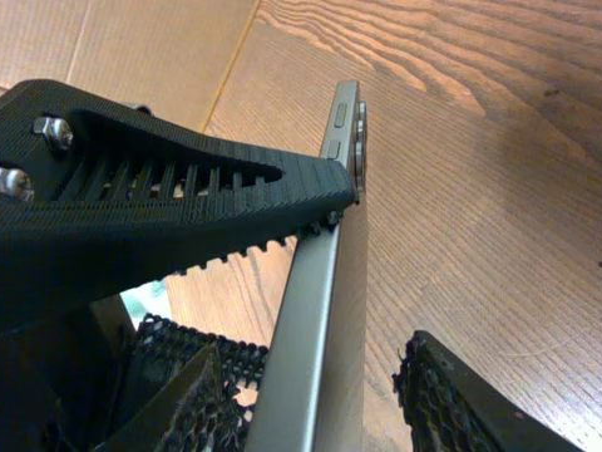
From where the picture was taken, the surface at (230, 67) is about 26.6 in away.
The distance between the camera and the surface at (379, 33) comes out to 14.3 in.
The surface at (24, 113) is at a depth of 3.2 in.
